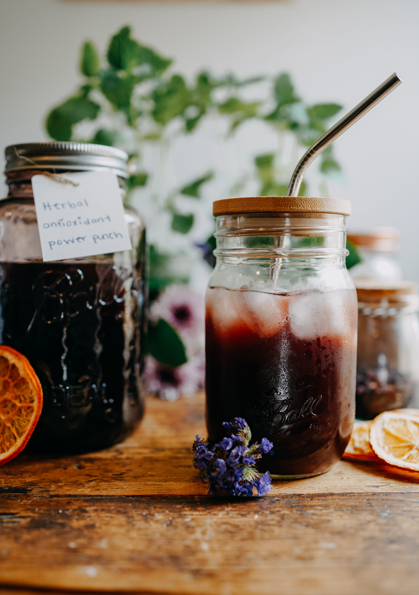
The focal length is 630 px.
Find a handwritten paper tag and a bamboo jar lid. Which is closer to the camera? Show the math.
Handwritten paper tag: pixel (80, 215), depth ≈ 45.9 cm
Bamboo jar lid: pixel (280, 204), depth ≈ 39.1 cm
Compare the depths: 39.1 < 45.9
Closer to the camera: bamboo jar lid
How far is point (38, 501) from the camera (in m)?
0.398
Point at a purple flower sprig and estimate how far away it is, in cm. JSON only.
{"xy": [232, 461], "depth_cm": 38.9}
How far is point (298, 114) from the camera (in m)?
0.578
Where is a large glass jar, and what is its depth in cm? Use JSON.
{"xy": [282, 330], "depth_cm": 40.2}
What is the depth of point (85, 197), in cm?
46.2
